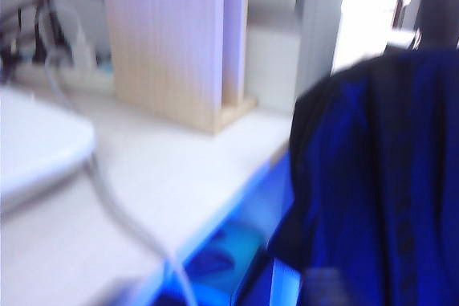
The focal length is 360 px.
Sideways adjustment for the backpack seen at [401, 184]? (Unit: cm) No need to be exact. Answer in JSON. Use signs: + is right.
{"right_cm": 16}
What advance is still needed to bring the fingertips level with the backpack seen at [401, 184]? (Unit: cm) No need to be exact. Answer in JSON.
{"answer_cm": 26}
